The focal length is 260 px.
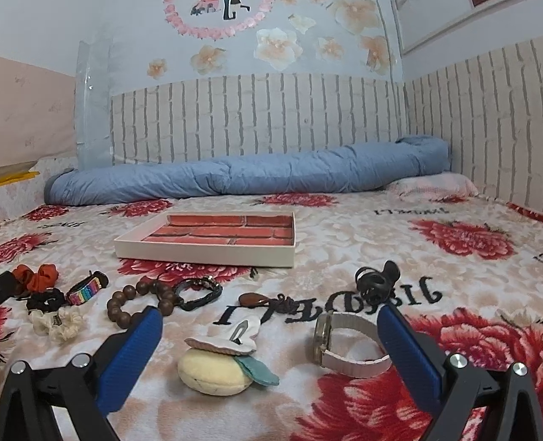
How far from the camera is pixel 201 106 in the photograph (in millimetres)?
1342

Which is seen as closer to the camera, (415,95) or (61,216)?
(61,216)

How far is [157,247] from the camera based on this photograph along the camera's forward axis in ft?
1.339

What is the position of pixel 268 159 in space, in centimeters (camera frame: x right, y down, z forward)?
(-1.4, -26.2, 110.6)

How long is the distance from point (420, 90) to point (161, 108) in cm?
150.3

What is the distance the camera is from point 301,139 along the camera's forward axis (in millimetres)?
1415

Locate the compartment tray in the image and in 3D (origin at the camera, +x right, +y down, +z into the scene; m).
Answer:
(204, 254), at (-0.106, 0.055, 0.404)

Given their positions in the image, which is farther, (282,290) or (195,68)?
(195,68)

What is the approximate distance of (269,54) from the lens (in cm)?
127.8

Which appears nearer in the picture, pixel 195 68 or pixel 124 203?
pixel 124 203

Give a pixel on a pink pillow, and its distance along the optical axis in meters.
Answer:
(434, 185), 0.898 meters

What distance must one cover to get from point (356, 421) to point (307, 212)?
0.570 meters

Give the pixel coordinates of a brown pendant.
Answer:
[263,301]

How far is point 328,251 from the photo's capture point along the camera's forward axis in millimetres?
443

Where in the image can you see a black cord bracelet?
(200, 290)

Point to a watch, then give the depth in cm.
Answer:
(346, 347), 20.8 cm

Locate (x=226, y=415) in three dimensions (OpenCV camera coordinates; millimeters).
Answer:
(-30, 130, 136)

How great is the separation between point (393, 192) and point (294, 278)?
788 millimetres

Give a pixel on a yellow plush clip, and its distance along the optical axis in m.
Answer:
[217, 370], 0.148 m

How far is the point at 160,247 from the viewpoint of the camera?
0.408 meters

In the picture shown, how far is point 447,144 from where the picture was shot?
982mm

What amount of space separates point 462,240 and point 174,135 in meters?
1.441

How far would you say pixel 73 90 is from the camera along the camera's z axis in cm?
112.3
